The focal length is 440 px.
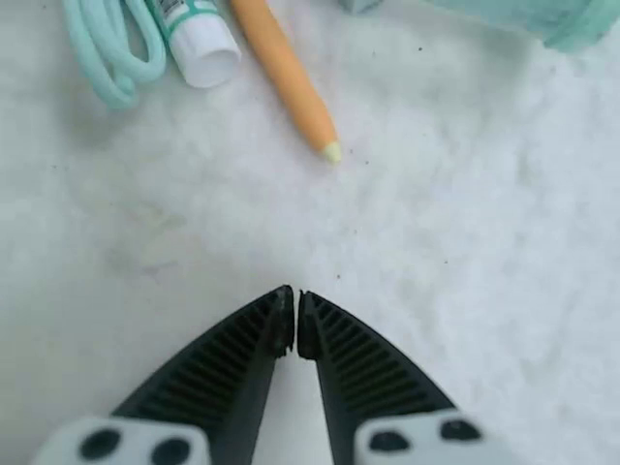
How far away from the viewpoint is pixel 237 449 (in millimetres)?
87

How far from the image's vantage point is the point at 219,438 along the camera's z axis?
7.8 cm

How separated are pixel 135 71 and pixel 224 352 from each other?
8.5 centimetres

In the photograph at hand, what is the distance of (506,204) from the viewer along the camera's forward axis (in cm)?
13.7

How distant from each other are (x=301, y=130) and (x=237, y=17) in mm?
43

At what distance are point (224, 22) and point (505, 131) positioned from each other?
0.310 feet

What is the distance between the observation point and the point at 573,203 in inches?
5.40

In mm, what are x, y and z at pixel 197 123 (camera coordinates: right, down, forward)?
(-40, -35, 142)

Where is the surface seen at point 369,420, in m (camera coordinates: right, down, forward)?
(0.009, 0.035, 0.081)

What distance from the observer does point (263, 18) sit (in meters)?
0.138

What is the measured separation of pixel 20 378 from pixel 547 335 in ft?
0.524

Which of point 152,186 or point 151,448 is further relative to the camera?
point 152,186

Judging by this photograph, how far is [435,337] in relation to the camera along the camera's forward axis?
0.133m

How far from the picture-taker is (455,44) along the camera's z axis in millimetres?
145

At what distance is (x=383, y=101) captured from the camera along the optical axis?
5.60 inches

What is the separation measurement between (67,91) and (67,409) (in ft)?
0.329

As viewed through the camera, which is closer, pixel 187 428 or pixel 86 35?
pixel 187 428

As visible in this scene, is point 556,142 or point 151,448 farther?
point 556,142

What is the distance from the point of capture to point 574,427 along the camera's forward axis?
0.423 feet

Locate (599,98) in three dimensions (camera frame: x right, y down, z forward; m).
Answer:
(0.090, -0.044, 0.142)

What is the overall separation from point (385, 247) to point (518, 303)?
44 mm
